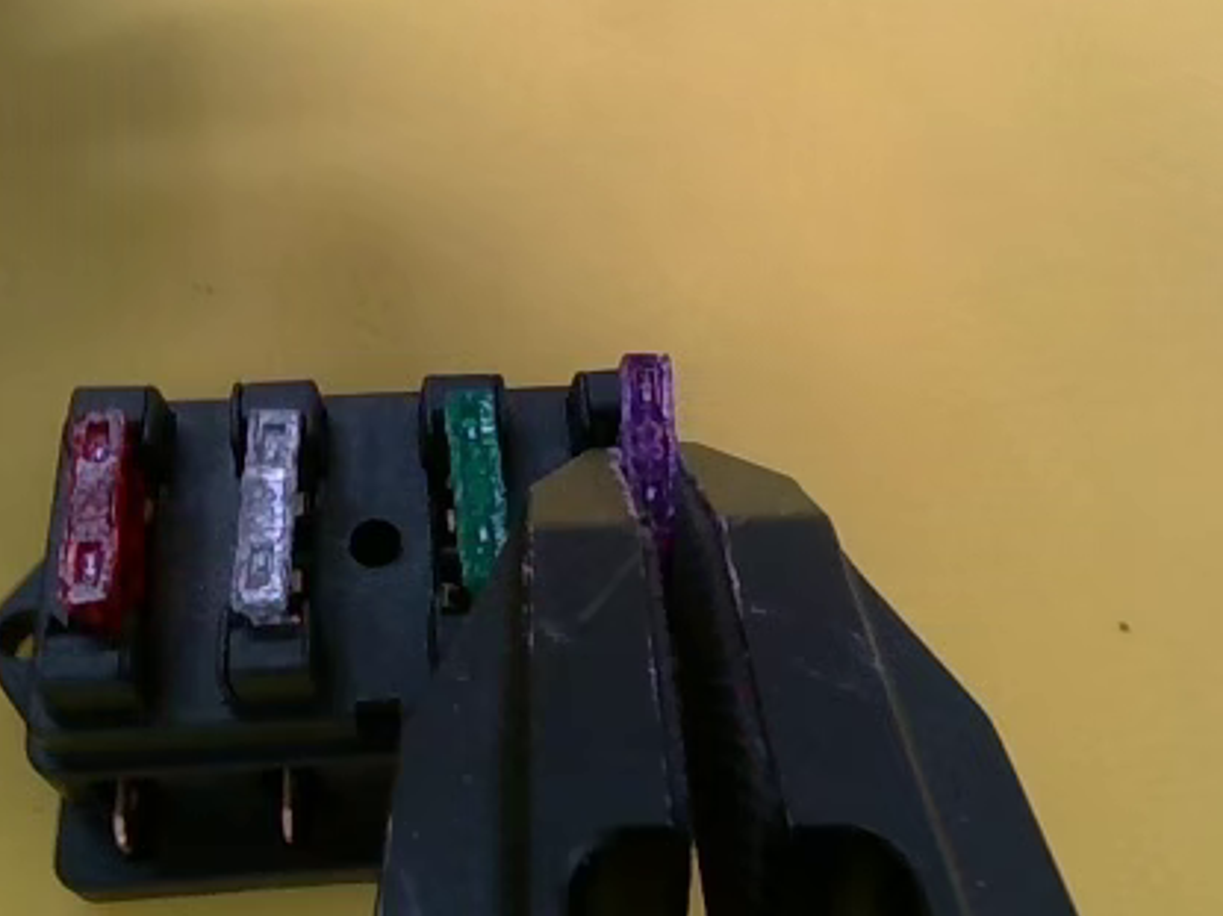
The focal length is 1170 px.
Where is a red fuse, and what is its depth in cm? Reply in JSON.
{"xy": [104, 493], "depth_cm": 10.9}
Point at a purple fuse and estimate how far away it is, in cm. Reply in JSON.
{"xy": [646, 434], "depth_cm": 10.4}
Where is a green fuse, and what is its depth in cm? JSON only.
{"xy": [475, 478], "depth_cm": 11.5}
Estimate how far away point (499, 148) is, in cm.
15.7
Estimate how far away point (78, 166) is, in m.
0.15
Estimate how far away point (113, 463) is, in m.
0.11
